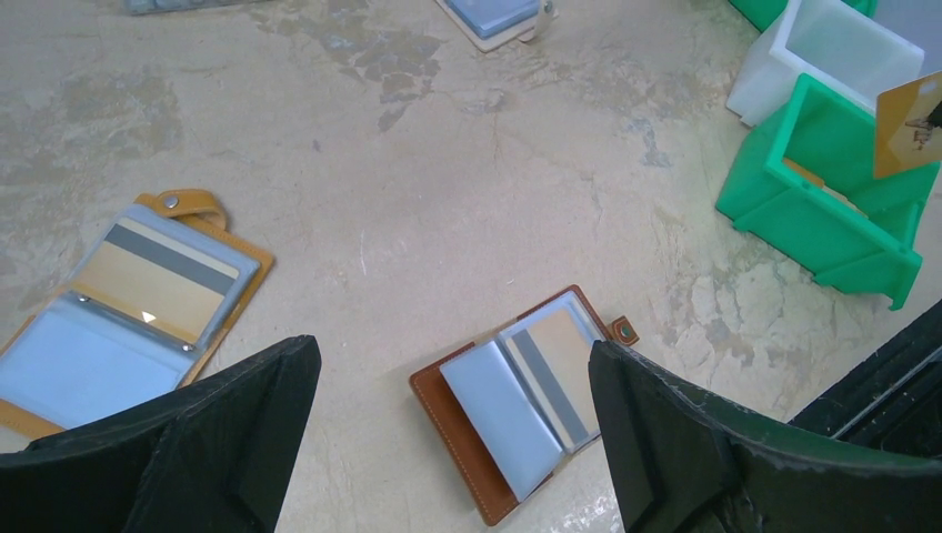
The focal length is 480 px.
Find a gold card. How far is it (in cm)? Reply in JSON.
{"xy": [911, 102], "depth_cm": 32.4}
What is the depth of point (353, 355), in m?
0.33
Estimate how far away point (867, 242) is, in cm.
37.6
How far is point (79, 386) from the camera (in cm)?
28.4
